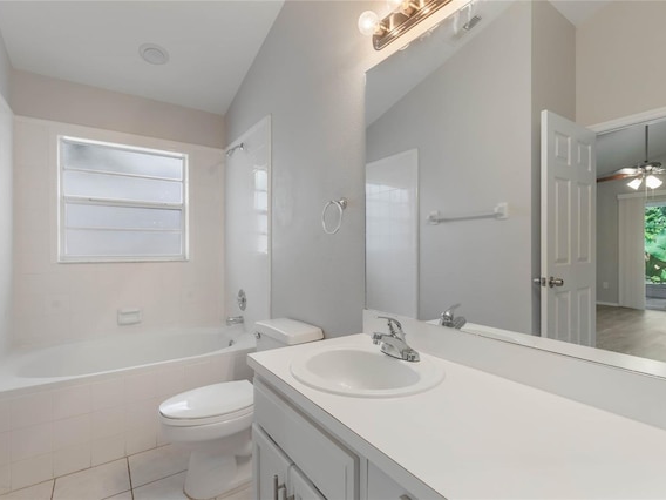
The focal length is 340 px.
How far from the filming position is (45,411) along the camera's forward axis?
1839mm

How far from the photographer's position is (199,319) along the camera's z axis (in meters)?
3.19

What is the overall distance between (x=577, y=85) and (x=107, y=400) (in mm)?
2593

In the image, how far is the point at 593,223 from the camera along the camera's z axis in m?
0.88

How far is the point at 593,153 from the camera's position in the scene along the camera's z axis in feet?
2.91

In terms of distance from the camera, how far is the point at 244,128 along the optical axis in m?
2.85

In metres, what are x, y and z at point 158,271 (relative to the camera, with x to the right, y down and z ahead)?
(-1.53, 0.19, 3.00)

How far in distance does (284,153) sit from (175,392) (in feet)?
5.55

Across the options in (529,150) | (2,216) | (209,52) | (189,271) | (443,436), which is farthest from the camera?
(189,271)

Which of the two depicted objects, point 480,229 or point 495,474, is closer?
point 495,474

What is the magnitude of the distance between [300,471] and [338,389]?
0.26 meters

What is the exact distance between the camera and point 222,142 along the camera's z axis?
3308mm

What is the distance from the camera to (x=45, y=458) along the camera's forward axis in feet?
6.01

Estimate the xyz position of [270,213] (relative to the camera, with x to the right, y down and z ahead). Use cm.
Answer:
(-44, -26, 241)

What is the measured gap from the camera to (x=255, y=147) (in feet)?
8.79

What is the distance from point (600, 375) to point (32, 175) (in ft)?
11.2

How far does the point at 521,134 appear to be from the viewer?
101 centimetres

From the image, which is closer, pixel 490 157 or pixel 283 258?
pixel 490 157

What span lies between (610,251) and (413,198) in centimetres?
66

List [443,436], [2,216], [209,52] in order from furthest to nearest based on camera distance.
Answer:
[209,52]
[2,216]
[443,436]

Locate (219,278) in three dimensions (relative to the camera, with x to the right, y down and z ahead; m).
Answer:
(-1.09, 0.28, 3.30)

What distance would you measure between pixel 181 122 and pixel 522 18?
288 cm
